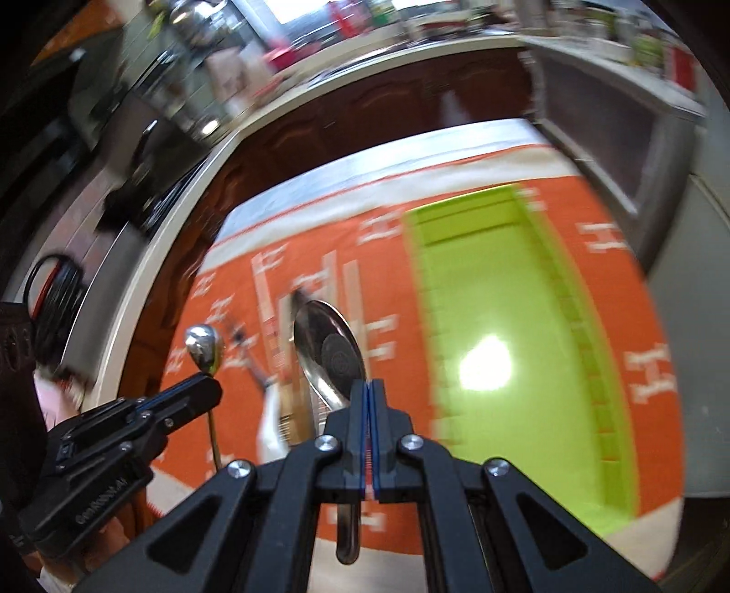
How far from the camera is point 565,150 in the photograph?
59.4 centimetres

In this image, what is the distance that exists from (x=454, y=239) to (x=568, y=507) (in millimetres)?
275

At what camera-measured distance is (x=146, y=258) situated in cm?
47.4

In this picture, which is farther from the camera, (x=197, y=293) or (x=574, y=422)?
(x=197, y=293)

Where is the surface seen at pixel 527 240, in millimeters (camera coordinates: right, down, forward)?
(161, -74, 243)

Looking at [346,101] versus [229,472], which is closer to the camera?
[229,472]

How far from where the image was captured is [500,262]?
0.25m

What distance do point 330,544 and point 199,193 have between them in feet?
2.69

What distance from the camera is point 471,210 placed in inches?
10.14

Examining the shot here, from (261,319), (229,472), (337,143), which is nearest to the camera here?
(229,472)

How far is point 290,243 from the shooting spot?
40.0 cm

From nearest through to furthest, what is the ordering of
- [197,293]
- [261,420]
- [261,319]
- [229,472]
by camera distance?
[229,472]
[261,420]
[261,319]
[197,293]

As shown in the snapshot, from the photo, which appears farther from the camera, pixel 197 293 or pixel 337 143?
pixel 337 143

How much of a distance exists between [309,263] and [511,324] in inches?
9.99

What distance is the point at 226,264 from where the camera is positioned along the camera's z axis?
0.46 meters

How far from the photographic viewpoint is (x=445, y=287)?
0.852 feet

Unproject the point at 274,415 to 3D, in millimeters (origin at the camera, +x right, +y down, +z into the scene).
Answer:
(-90, 100, 251)

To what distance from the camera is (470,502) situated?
0.202ft

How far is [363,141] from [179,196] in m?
0.65

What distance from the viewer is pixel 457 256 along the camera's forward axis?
272mm

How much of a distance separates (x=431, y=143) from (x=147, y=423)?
513 millimetres

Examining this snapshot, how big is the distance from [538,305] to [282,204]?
0.46 metres

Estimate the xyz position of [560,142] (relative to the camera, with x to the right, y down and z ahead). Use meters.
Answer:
(0.610, -0.542, 0.603)
